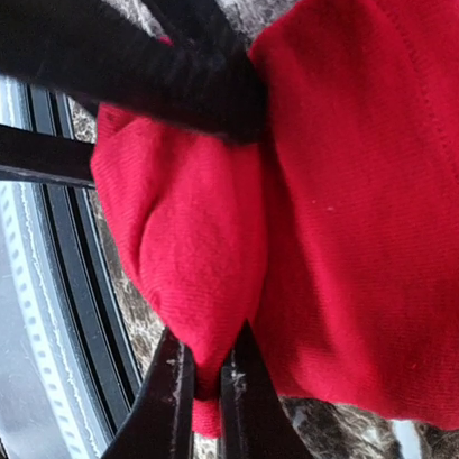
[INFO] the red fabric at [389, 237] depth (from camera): 0.06 m.
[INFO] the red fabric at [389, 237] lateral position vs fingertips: Right 0.03 m.
